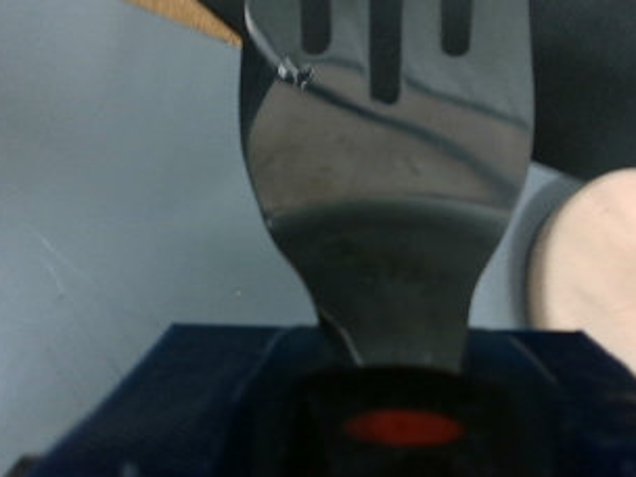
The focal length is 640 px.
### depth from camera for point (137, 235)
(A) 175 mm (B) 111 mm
A

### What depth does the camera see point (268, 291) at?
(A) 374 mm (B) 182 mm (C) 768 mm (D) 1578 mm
B

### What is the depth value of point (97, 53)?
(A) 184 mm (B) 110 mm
A

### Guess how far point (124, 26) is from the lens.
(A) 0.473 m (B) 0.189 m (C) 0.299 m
B

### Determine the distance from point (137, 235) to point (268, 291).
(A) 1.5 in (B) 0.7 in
A

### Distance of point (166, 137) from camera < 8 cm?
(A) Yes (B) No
B

